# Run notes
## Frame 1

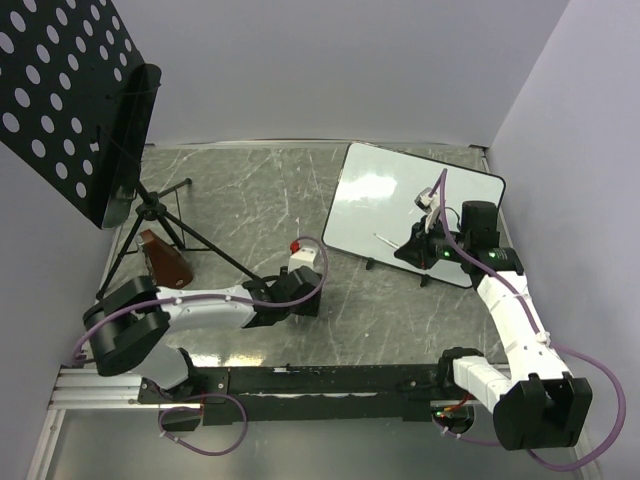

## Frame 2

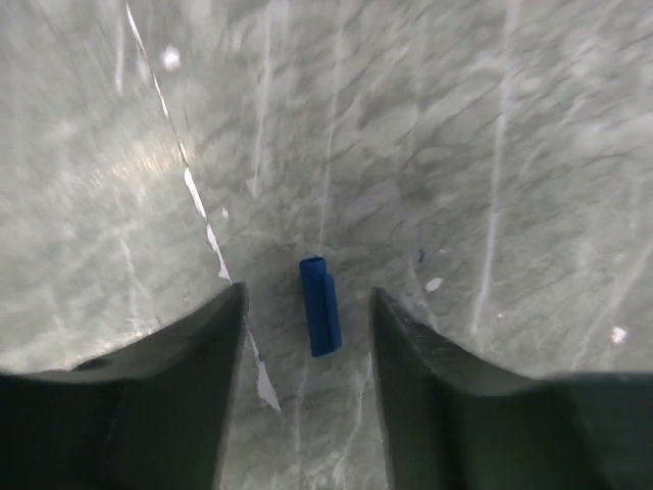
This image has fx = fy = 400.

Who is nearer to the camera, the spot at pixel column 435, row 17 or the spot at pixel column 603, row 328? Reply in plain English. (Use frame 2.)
Between the spot at pixel column 435, row 17 and the spot at pixel column 603, row 328, the one that comes first in depth is the spot at pixel column 435, row 17.
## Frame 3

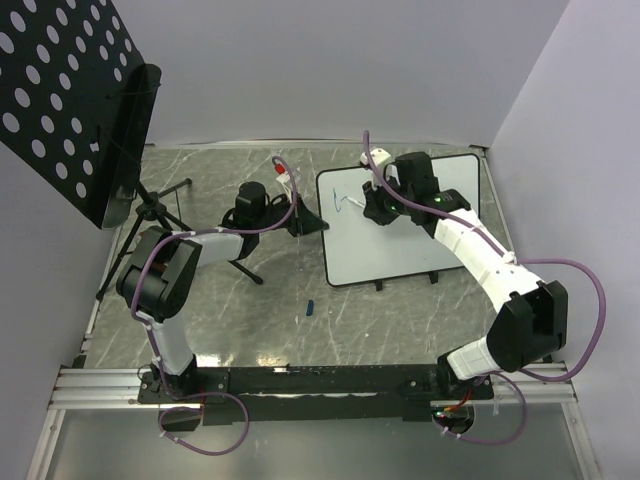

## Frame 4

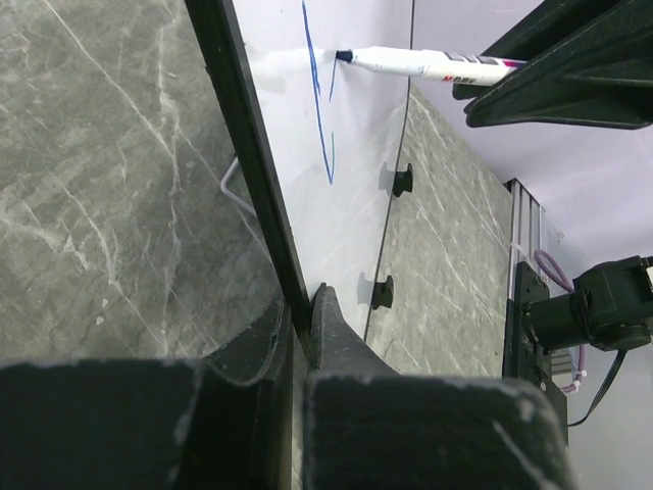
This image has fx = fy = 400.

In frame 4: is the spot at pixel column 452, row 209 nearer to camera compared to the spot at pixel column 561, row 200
yes
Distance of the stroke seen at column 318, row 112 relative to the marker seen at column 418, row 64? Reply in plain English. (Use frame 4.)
From the marker seen at column 418, row 64 to the stroke seen at column 318, row 112 it is 4.4 centimeters.
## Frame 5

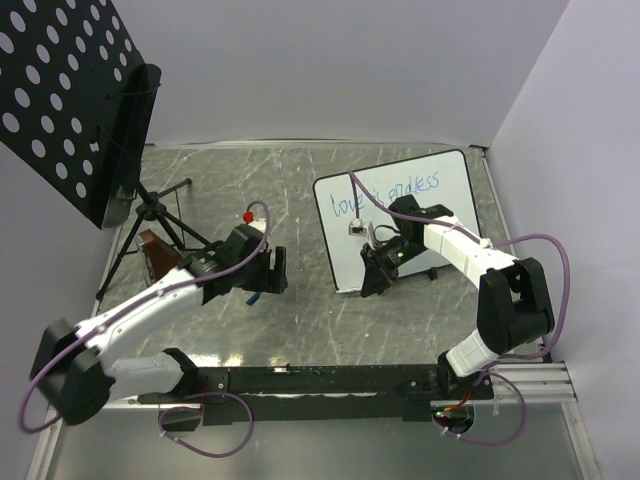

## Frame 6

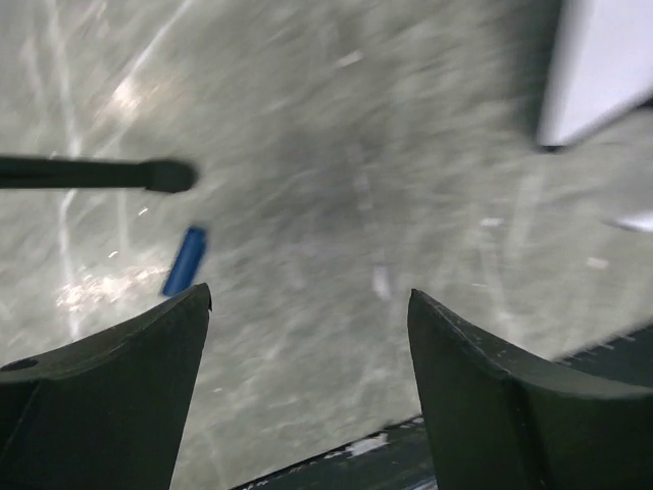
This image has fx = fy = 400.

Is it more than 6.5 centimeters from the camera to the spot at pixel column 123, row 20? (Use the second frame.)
yes
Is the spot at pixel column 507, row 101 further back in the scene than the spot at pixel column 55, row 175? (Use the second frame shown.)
yes
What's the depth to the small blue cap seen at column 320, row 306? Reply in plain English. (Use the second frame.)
The distance from the camera to the small blue cap seen at column 320, row 306 is 16.5 centimeters.
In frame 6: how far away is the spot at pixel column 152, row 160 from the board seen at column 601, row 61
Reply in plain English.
Taking depth into account, the board seen at column 601, row 61 and the spot at pixel column 152, row 160 are 23.3 centimeters apart.
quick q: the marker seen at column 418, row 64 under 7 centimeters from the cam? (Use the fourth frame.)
no
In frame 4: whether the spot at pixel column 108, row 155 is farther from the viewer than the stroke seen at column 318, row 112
yes
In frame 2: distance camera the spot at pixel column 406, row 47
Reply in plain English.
The spot at pixel column 406, row 47 lies at roughly 16.4 centimeters from the camera.
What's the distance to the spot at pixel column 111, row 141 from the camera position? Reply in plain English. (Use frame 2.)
The camera is separated from the spot at pixel column 111, row 141 by 15.1 centimeters.
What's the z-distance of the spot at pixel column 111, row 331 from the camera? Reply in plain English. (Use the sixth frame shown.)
The depth of the spot at pixel column 111, row 331 is 9.8 centimeters.
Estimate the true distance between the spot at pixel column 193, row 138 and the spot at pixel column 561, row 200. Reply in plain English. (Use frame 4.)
distance from the spot at pixel column 193, row 138 to the spot at pixel column 561, row 200 is roughly 65.0 centimeters
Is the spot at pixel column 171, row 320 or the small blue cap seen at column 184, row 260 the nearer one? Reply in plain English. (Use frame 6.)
Of the spot at pixel column 171, row 320 and the small blue cap seen at column 184, row 260, the one in front from the camera's view is the spot at pixel column 171, row 320.
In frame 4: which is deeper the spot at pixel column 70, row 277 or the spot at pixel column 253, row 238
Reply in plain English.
Of the pair the spot at pixel column 70, row 277 and the spot at pixel column 253, row 238, the one farther out is the spot at pixel column 253, row 238.
